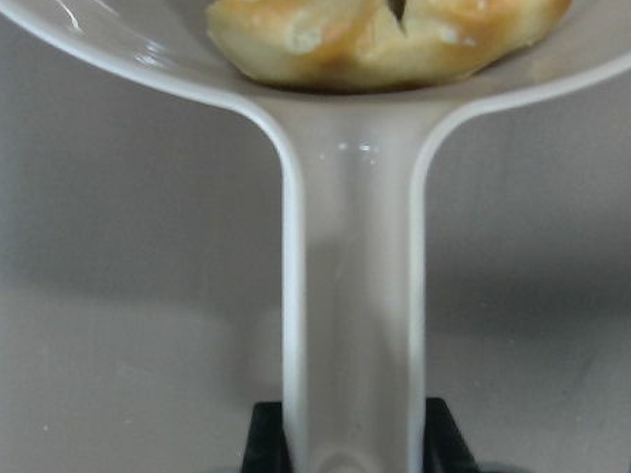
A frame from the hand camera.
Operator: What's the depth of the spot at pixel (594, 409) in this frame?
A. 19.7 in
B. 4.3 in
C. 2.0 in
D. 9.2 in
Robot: D.
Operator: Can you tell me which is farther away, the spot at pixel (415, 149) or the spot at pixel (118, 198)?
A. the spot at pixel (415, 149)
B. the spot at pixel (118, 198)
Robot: B.
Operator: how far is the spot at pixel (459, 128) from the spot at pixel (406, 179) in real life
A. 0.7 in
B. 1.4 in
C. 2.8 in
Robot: C.
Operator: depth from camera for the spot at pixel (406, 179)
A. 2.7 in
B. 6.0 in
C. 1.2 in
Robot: B.
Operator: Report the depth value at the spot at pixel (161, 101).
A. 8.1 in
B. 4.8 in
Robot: A.
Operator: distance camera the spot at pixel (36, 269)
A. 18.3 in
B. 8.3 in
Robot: B.
